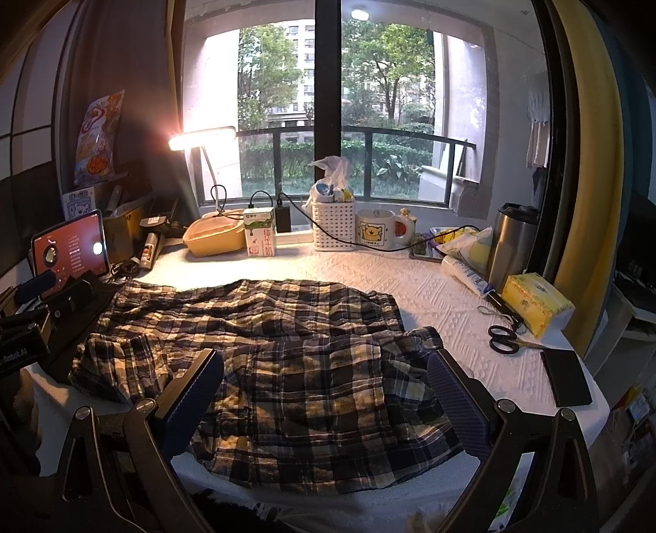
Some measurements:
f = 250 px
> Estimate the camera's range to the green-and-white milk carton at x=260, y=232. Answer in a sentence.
I'd estimate 525 mm.
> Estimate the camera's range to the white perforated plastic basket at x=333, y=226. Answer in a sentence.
I'd estimate 538 mm.
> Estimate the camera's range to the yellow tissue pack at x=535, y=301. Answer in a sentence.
I'd estimate 288 mm.
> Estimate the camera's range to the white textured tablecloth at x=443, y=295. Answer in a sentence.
I'd estimate 399 mm.
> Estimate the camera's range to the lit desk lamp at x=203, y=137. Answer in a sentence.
I'd estimate 427 mm.
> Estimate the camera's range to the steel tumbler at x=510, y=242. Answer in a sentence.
I'd estimate 347 mm.
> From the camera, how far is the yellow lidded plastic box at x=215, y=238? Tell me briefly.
517 mm, roughly.
